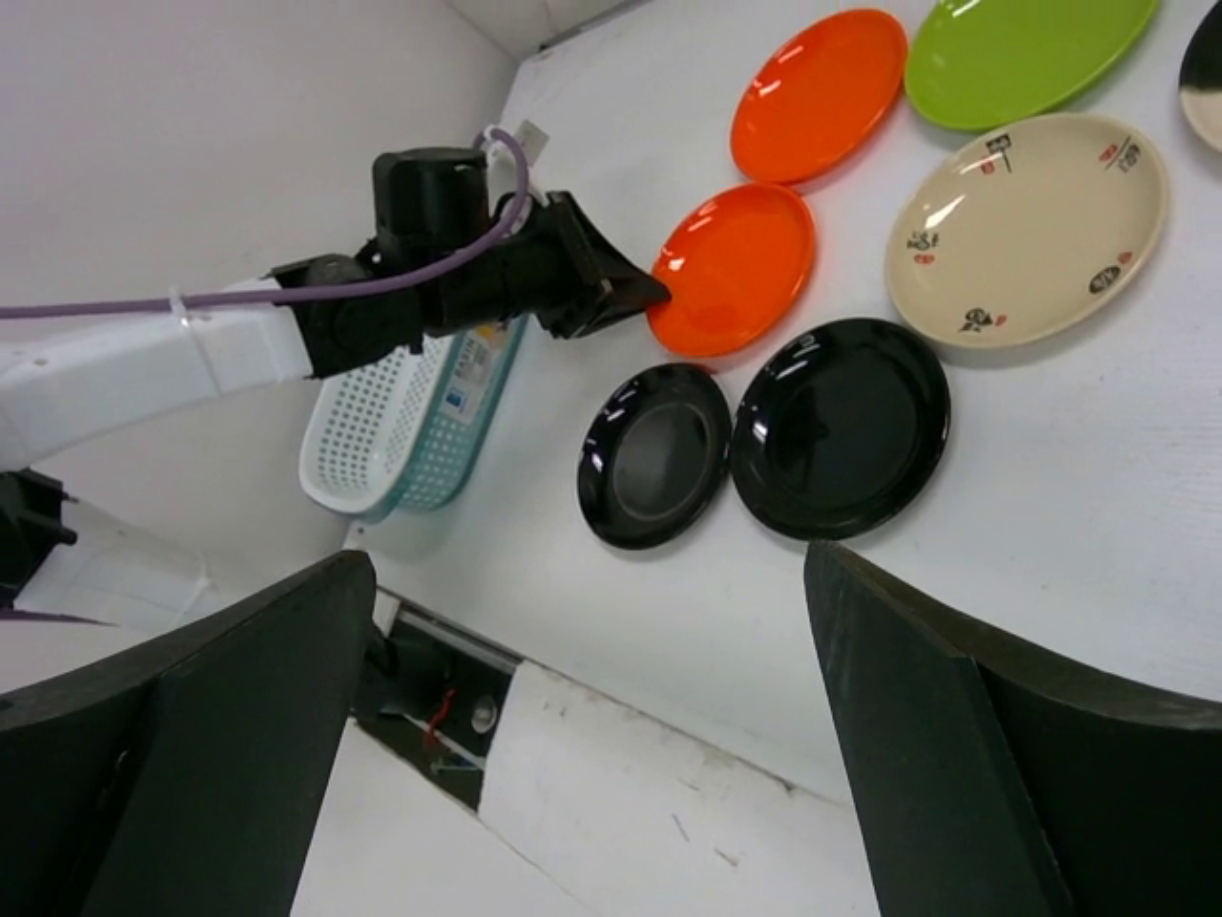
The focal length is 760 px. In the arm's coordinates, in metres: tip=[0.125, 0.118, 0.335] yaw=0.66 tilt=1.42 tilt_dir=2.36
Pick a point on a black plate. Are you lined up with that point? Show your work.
Black plate: pixel (842, 425)
Spot straight below the gripper: (1049, 736)
Error right in the picture: about -0.069 m
Error up in the picture: about 0.195 m
Picture right, in the arm's axes = (cos(yaw), sin(yaw)) = (cos(0.66), sin(0.66)) = (0.790, 0.613)
Picture up, in the arm's axes = (-sin(yaw), cos(yaw)) = (-0.613, 0.790)
Move = error right * picture right + error up * picture up = -0.069 * (0.790, 0.613) + 0.195 * (-0.613, 0.790) = (-0.174, 0.112) m
New position = tip + move = (0.125, 0.118) + (-0.174, 0.112) = (-0.049, 0.230) m
Length of the move = sqrt((-0.174)^2 + 0.112^2) = 0.207 m
Lined up (within 0.02 m)? 0.207 >= 0.02, so no
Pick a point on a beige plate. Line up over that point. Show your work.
Beige plate: pixel (1041, 218)
Spot straight below the gripper: (1049, 736)
Error right in the picture: about 0.072 m
Error up in the picture: about 0.277 m
Picture right, in the arm's axes = (cos(yaw), sin(yaw)) = (cos(0.66), sin(0.66)) = (0.790, 0.613)
Picture up, in the arm's axes = (-sin(yaw), cos(yaw)) = (-0.613, 0.790)
Move = error right * picture right + error up * picture up = 0.072 * (0.790, 0.613) + 0.277 * (-0.613, 0.790) = (-0.113, 0.263) m
New position = tip + move = (0.125, 0.118) + (-0.113, 0.263) = (0.012, 0.381) m
Length of the move = sqrt((-0.113)^2 + 0.263^2) = 0.286 m
Lined up to begin with (within 0.02 m)? 0.286 >= 0.02, so no
